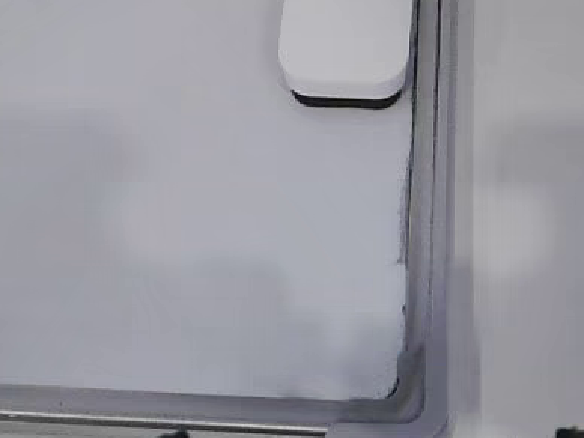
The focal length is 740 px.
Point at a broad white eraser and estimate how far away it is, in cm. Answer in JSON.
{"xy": [349, 44], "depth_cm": 35.3}
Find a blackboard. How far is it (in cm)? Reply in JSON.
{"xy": [431, 313], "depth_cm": 31.5}
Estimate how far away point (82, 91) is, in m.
0.374
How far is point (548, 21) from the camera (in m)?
0.391
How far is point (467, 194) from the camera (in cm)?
34.9
